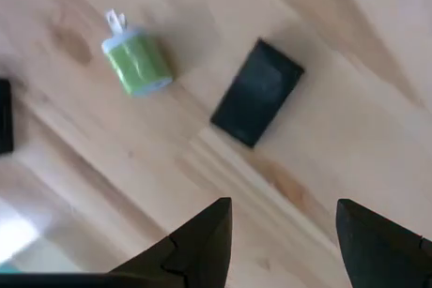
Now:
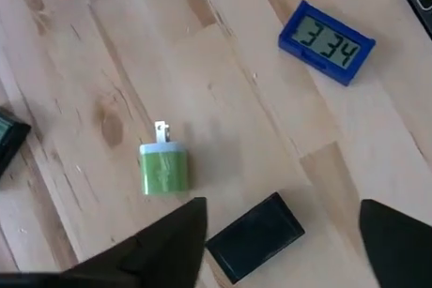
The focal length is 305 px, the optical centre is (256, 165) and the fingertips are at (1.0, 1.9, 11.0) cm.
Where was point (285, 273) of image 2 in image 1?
[302, 124]
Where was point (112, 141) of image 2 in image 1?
[84, 59]
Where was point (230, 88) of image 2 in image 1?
out of view
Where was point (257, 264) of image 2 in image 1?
[268, 121]
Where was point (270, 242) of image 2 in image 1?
[272, 96]
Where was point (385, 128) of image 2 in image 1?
out of view
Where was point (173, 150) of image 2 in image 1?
[133, 36]
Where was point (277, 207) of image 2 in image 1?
[265, 56]
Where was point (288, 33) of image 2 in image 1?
out of view
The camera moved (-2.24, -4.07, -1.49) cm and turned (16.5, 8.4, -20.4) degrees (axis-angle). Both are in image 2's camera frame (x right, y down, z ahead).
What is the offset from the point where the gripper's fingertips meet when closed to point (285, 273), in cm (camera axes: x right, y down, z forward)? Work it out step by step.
Same point in image 1: (302, 124)
Lens distortion: small
Without the rotation = (302, 124) rotated by (-16.5, -8.4, 20.4) degrees = (254, 221)
Shift in y = 221 - 273 = -52 px
Pixels from centre = 221 - 165 = 56 px
Depth = (focal length * move down - pixels from centre * move ahead) / shift = (305 * (-4.07) - 56 * (-1.49)) / (-52) = (-1241.35 - (-83.44)) / (-52) = -1157.91 / (-52) = 22.3 cm
Right of the camera = (x - centre x) * depth / focal length = (285 - 256) * 22.3 / 305 = 2.1 cm
Down from the camera = (y - centre y) * depth / focal length = (273 - 165) * 22.3 / 305 = 7.9 cm
Offset = (right, down, depth) - fingertips = (2.1, 7.9, 22.3) - (1.0, 1.9, 11.0) = (1.1, 6.0, 11.3) cm
If I closed now, would that point be between the fingertips? no
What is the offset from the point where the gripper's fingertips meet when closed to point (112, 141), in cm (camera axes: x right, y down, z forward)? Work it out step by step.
Same point in image 1: (84, 59)
Lens distortion: small
Without the rotation = (84, 59) rotated by (-16.5, -8.4, 20.4) degrees = (73, 84)
Shift in y = 84 - 141 = -57 px
Pixels from centre = 84 - 165 = -81 px
Depth = (focal length * move down - pixels from centre * move ahead) / shift = (305 * (-4.07) - (-81) * (-1.49)) / (-57) = (-1241.35 - 120.69) / (-57) = -1362.04 / (-57) = 23.9 cm
Right of the camera = (x - centre x) * depth / focal length = (112 - 256) * 23.9 / 305 = -11.3 cm
Down from the camera = (y - centre y) * depth / focal length = (141 - 165) * 23.9 / 305 = -1.9 cm
Offset = (right, down, depth) - fingertips = (-11.3, -1.9, 23.9) - (1.0, 1.9, 11.0) = (-12.3, -3.8, 12.9) cm
If I closed now, would that point be between the fingertips? no
